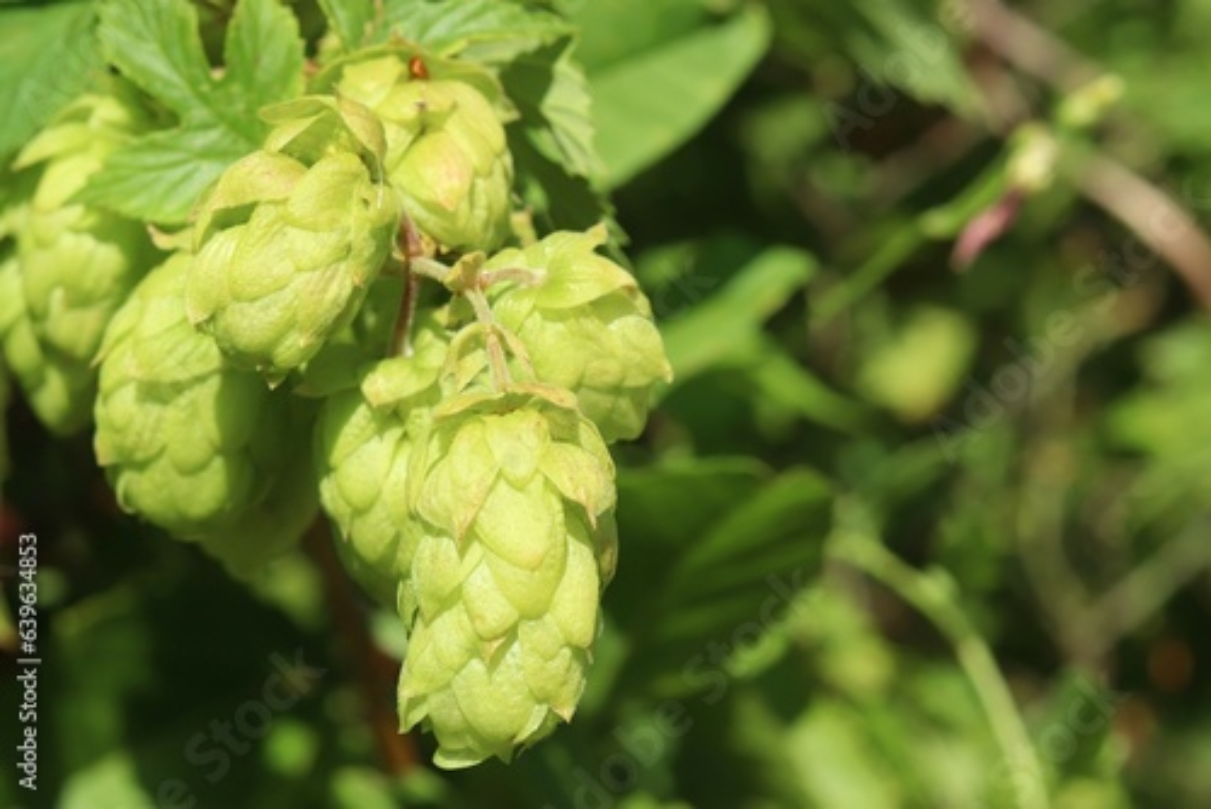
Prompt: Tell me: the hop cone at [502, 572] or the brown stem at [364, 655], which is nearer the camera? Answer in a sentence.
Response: The hop cone is nearer the lens.

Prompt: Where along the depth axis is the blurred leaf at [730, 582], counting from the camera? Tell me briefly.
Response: Estimated at 405 mm.

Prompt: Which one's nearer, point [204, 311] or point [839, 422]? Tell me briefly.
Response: Should be point [204, 311].

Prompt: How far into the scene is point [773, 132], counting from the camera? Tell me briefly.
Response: Maybe 546 mm.

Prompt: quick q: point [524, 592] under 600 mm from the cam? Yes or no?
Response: yes

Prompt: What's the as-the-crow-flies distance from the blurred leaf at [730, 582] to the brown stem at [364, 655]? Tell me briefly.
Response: About 53 mm.

